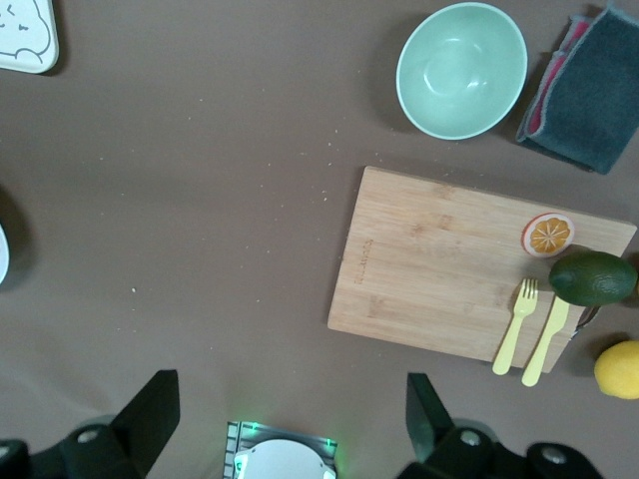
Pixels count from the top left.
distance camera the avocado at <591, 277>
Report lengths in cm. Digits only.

42.0

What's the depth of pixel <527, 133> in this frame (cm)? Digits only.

39.6

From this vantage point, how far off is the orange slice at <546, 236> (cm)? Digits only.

45.8

